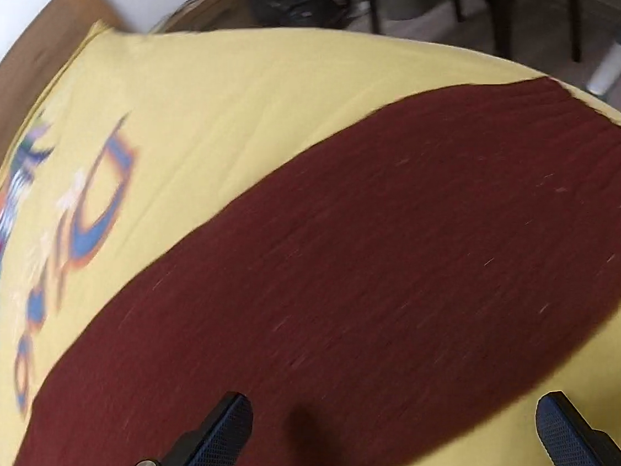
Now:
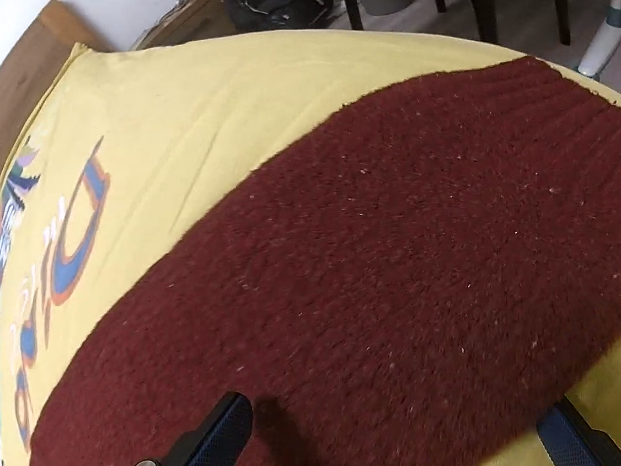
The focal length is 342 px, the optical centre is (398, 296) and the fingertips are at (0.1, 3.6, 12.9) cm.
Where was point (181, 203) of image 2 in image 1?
[218, 181]
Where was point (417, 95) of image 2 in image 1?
[448, 102]
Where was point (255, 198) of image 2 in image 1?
[296, 181]
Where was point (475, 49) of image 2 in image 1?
[497, 64]
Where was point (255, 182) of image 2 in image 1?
[297, 166]
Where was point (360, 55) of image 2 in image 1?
[392, 60]
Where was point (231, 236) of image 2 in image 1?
[270, 214]
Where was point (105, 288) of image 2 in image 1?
[131, 256]
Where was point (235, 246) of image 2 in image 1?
[276, 221]
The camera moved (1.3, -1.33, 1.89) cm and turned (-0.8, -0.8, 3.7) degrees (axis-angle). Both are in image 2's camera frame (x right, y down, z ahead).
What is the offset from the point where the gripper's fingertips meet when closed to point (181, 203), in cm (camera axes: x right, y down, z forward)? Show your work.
Match in image 1: (218, 181)
Lens distortion: too large to triangulate
Estimated depth ≈ 17.1 cm
Right of the camera ≈ -13.2 cm
Down from the camera ≈ -5.6 cm
From the fingertips = (right, down, depth) − fingertips = (-13.2, -5.6, 17.1) − (0.1, 3.6, 12.9) = (-13.3, -9.2, 4.2) cm
Would closing now pinch that exact spot? no
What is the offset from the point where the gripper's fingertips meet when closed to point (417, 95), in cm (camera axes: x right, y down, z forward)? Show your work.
Match in image 1: (448, 102)
Lens distortion: too large to triangulate
Estimated depth ≈ 14.0 cm
Right of the camera ≈ 0.9 cm
Down from the camera ≈ -9.4 cm
From the fingertips = (right, down, depth) − fingertips = (0.9, -9.4, 14.0) − (0.1, 3.6, 12.9) = (0.8, -13.0, 1.1) cm
Would closing now pinch that exact spot? no
